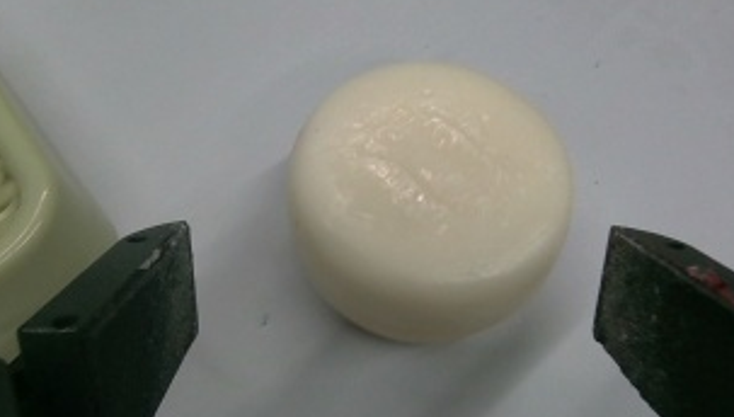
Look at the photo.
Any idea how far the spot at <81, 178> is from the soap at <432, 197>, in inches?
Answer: 4.2 in
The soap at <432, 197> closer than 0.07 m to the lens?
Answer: no
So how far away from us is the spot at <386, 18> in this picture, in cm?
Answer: 19.0 cm
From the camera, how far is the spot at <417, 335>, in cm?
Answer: 11.8 cm
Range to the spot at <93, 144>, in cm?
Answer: 15.8 cm
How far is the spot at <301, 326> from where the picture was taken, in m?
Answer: 0.133 m
